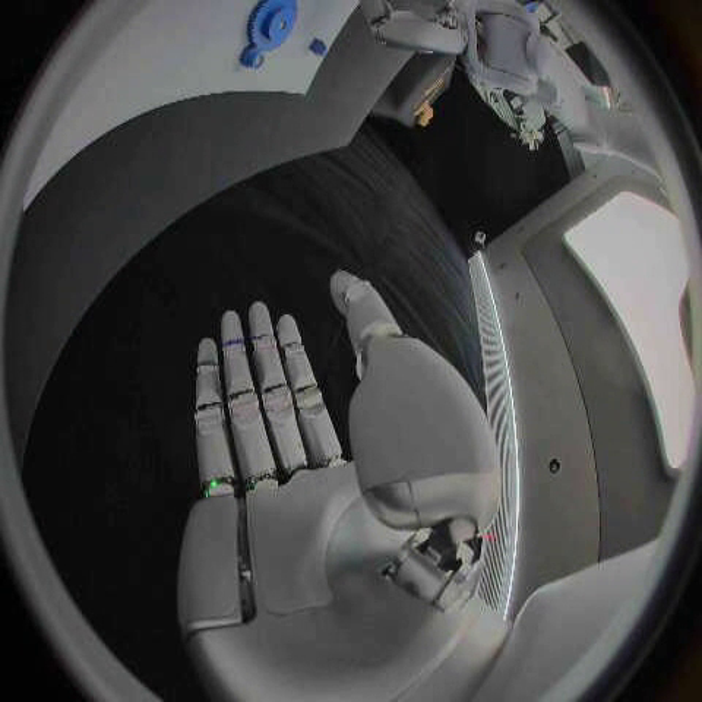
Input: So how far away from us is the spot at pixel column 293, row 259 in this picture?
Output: Around 68.0 cm.
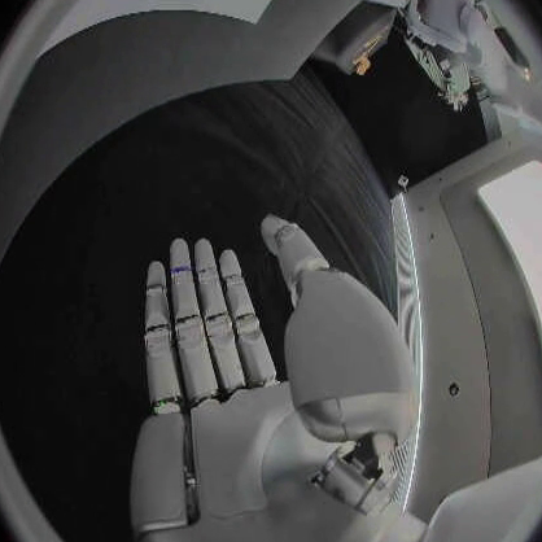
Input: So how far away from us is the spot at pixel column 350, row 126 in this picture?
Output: Around 211.8 cm.
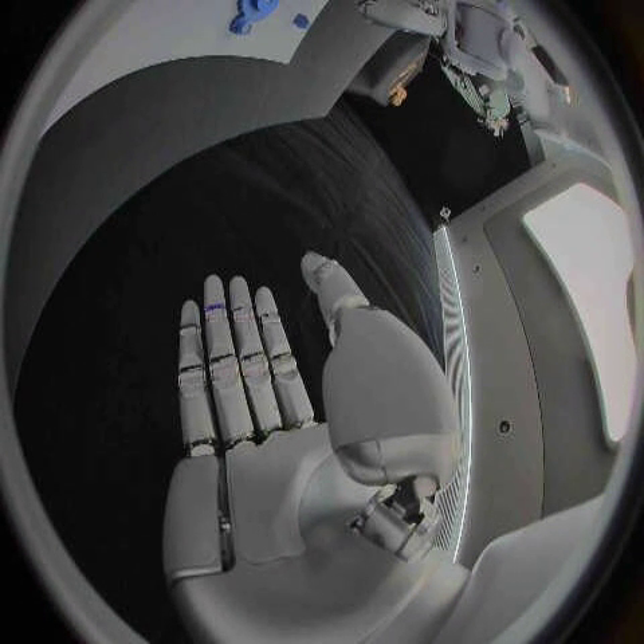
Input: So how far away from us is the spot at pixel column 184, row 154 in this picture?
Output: Around 19.6 cm.
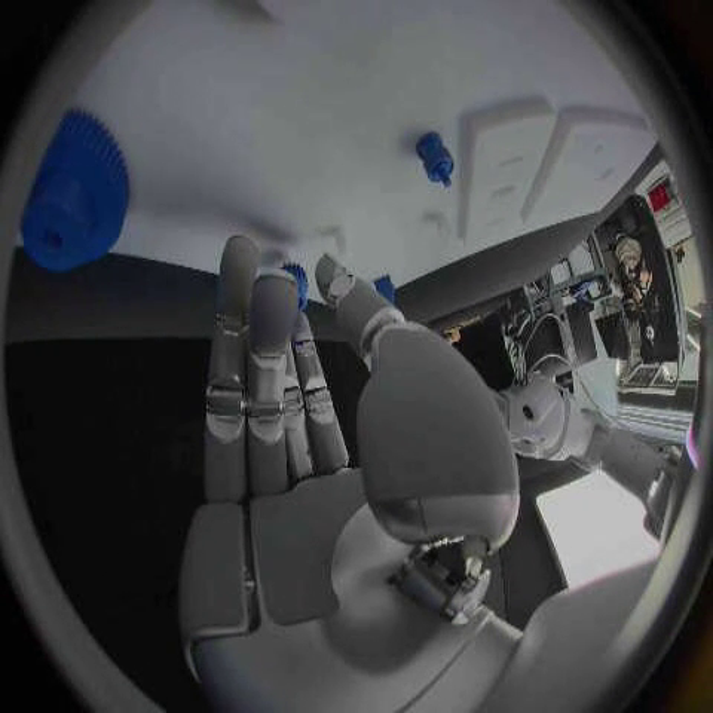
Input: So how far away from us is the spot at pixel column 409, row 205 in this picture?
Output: Around 11.2 cm.
